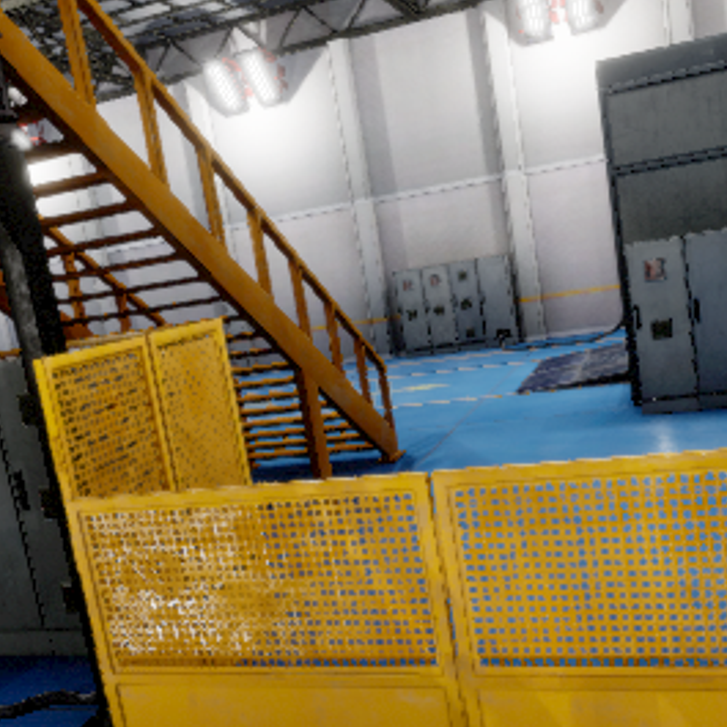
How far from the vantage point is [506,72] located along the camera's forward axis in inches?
824

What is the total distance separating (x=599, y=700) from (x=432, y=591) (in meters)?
0.88

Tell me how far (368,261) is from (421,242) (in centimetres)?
142

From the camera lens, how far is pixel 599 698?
3.85 metres

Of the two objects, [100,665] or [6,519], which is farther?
[6,519]

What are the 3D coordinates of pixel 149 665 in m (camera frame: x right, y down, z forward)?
(-1.14, 1.62, 4.62)

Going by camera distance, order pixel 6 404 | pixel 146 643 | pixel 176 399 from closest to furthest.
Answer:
pixel 146 643
pixel 176 399
pixel 6 404

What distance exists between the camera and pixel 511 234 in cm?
2146

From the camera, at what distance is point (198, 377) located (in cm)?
605

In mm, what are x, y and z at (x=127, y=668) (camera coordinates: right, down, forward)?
(-1272, 1653, 4658)

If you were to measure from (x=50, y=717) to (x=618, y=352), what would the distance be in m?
12.9

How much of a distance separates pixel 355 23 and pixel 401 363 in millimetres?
8489

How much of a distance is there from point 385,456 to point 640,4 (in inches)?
557

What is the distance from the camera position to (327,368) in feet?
30.9

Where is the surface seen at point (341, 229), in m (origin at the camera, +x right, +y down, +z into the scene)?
(-0.56, -3.42, 23.05)

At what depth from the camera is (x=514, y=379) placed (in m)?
16.0

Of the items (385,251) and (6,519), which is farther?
(385,251)

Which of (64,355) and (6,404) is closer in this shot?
(64,355)

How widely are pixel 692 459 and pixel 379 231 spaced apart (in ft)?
64.2

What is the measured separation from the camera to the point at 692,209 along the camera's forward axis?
11.4m

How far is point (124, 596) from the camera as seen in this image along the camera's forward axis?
15.1 ft

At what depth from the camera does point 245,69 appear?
2235cm

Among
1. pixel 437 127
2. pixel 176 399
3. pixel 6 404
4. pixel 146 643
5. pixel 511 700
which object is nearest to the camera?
pixel 511 700
